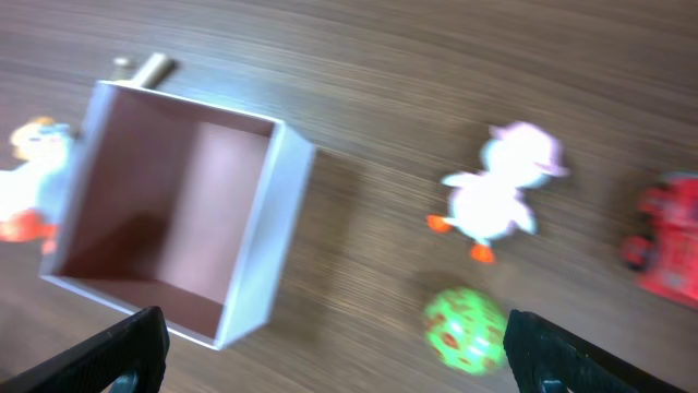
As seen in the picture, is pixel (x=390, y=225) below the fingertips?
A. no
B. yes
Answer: A
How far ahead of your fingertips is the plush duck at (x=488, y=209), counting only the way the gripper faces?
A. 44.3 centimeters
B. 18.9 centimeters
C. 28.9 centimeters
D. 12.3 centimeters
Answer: B
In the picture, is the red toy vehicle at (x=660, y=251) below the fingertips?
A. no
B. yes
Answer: A
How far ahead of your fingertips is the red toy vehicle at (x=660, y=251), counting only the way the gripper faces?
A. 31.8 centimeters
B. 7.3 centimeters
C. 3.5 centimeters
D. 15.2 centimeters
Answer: D
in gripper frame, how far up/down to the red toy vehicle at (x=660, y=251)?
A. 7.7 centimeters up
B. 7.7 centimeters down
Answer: B
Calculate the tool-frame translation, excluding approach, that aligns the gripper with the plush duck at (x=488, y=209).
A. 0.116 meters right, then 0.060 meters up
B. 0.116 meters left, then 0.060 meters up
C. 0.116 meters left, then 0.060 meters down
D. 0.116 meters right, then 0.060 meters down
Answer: D
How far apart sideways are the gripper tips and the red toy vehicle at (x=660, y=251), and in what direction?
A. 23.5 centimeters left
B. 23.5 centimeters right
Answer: B
